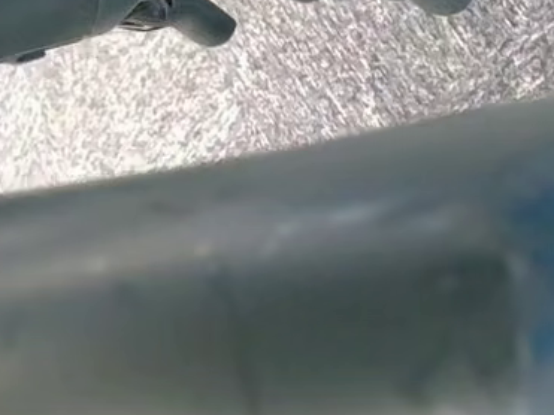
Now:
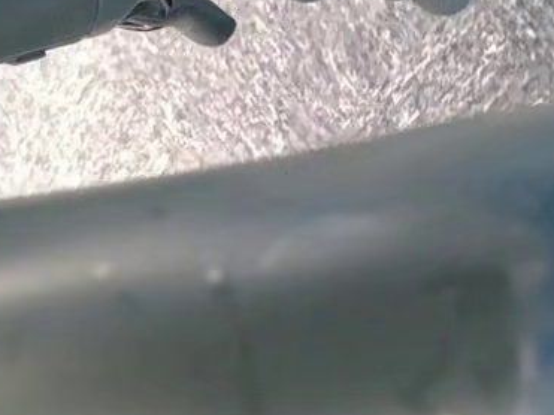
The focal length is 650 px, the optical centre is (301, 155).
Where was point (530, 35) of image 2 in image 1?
out of view
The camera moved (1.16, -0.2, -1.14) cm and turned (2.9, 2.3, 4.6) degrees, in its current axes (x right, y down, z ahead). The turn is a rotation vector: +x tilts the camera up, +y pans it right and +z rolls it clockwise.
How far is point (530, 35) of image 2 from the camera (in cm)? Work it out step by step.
Match in image 1: out of view, so can't triangulate
Depth by eye ≈ 9.8 cm
